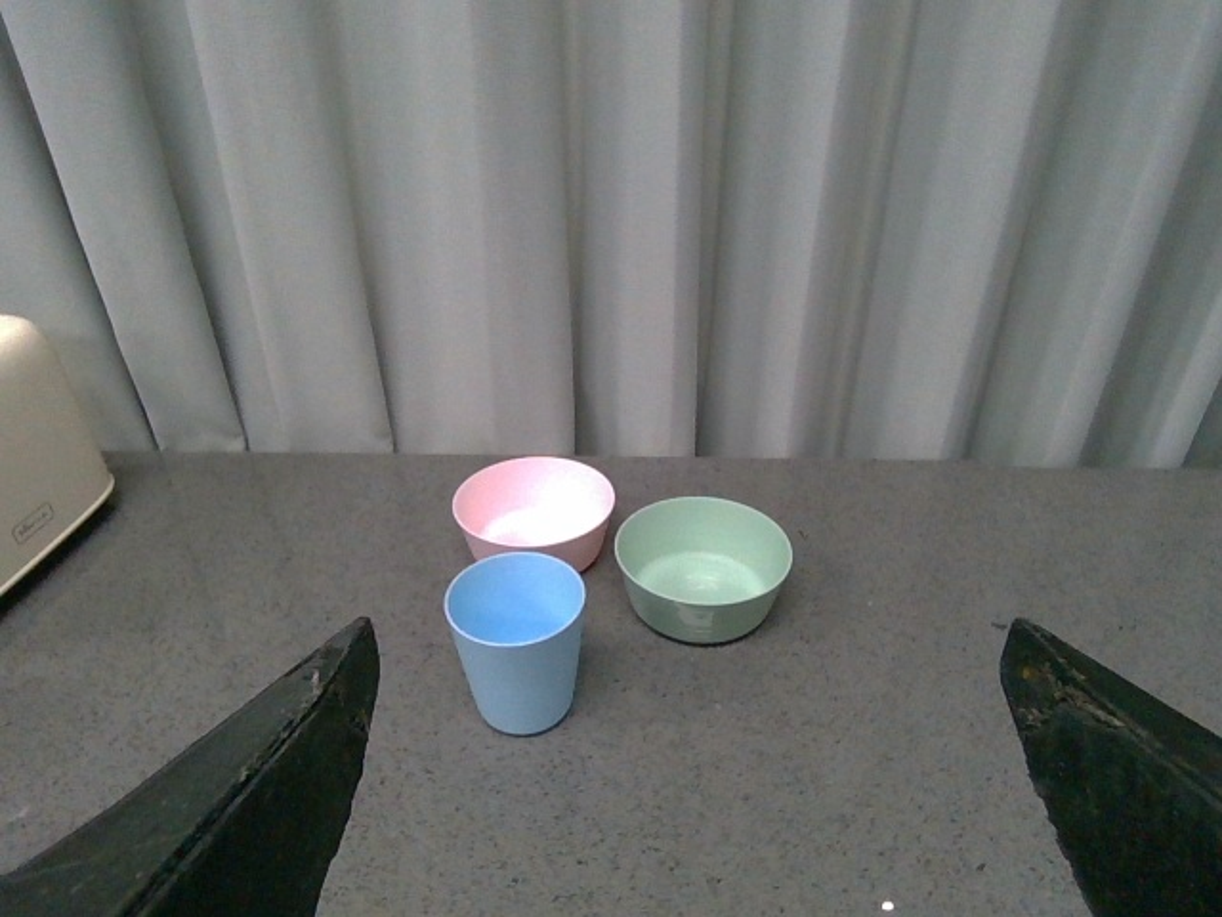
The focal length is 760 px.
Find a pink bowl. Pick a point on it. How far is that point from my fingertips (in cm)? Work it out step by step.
Where the fingertips would meet: at (671, 638), depth ≈ 10.0 cm
Pink bowl: at (533, 509), depth ≈ 61.6 cm
Ahead = object depth - fingertip depth = 61.6 - 10.0 = 51.6 cm
Right of the fingertips ≈ -7.1 cm
Down from the fingertips ≈ 1.1 cm
Distance = √(ahead² + right² + down²) = √(51.6² + (-7.1)² + 1.1²) = 52.1 cm
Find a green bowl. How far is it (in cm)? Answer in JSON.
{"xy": [701, 568], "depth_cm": 55.7}
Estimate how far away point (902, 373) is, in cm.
69.8
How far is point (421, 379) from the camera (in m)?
0.691
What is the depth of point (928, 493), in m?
0.660
